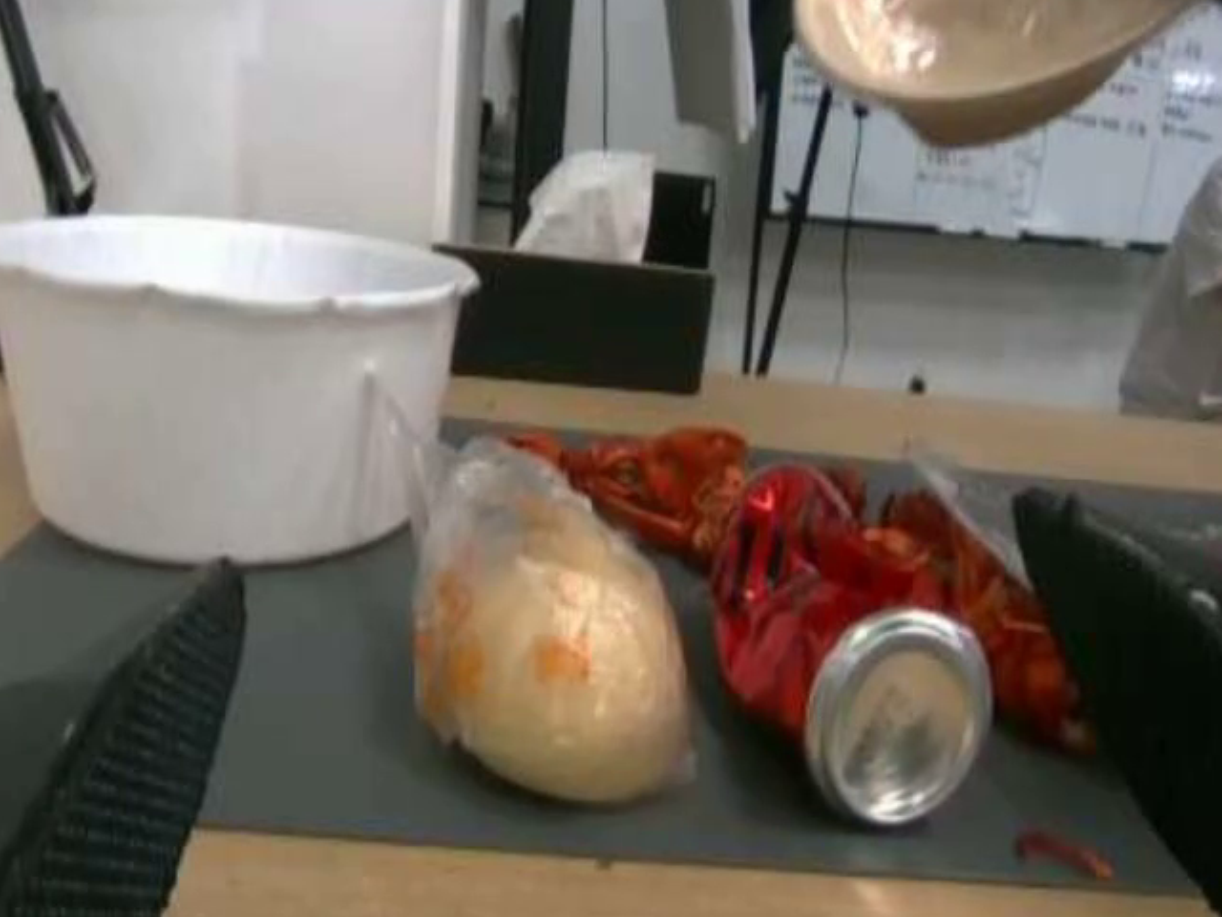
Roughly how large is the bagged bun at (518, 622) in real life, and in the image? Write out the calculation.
True size ≈ 7.4 cm
Opposite edges: (417, 622), (673, 622)
Size in the image = 673 - 417 = 256 px
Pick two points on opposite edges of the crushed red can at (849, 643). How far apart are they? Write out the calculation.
True size ≈ 11.7 cm
Opposite edges: (734, 514), (966, 775)
Size in the image = sqrt((966 - 734)^2 + (775 - 514)^2) = 349 px
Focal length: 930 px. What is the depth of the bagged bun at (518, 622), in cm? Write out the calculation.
Depth = focal length * true size / size in the image = 930 * 7.4 / 256 = 26.9 cm
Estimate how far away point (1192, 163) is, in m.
2.567
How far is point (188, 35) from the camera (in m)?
0.771
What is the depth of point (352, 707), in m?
0.299
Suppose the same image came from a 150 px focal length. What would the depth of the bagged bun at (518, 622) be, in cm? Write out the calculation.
Depth = focal length * true size / size in the image = 150 * 7.4 / 256 = 4.3 cm
